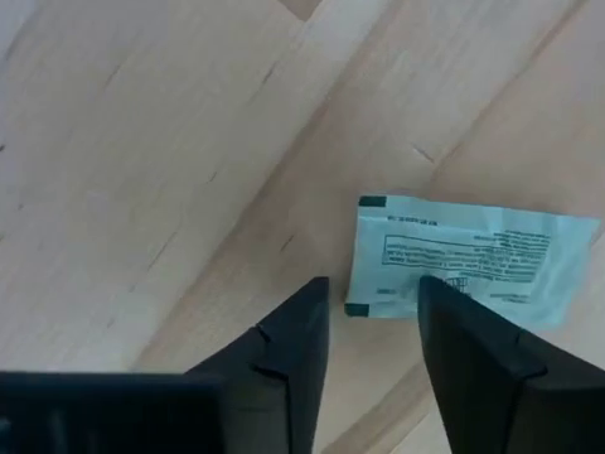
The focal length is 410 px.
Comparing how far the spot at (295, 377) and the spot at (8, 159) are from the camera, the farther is the spot at (8, 159).
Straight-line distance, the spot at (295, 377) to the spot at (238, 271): 5 cm.
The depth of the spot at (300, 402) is 7 cm.
